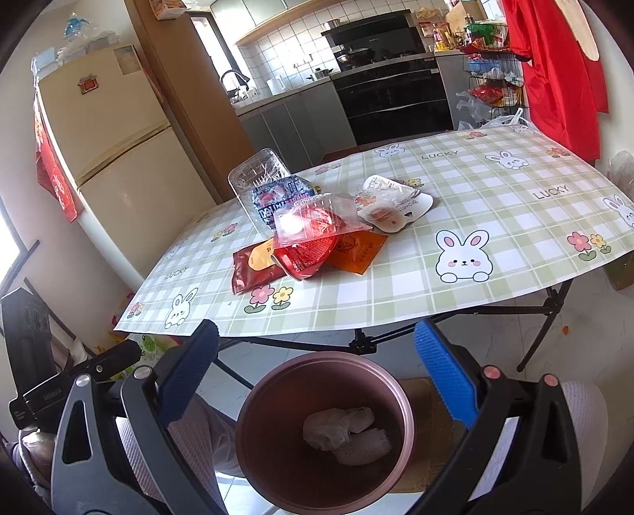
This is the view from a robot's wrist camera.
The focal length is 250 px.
<question>Please report the distance between the lens and the crumpled white tissue at pixel 343,434. I need it in centimetres. Answer in a sentence.</question>
<answer>The camera is 34.9 cm from the crumpled white tissue at pixel 343,434.</answer>
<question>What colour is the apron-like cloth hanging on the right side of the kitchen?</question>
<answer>The hanging cloth is red.</answer>
<question>Give the depth of the white torn wrapper at pixel 393,206 relative to the camera. I need it in centimetres. Tell me briefly.</question>
<answer>Depth: 37.0 cm.</answer>
<question>From this vantage point, how far off is the orange packet at pixel 359,251 in centimetres? Tell me briefly.</question>
<answer>32.6 cm.</answer>
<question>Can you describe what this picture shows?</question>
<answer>A kitchen with a table covered in a green and white checked cloth, a pile of empty-looking packaging on top, and a round bin with some white rubbish in it in front, seen between dark gripper parts.</answer>
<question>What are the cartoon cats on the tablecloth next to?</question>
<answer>The cartoon animals on the tablecloth are rabbits, not cats, and some of them are next to flowers.</answer>
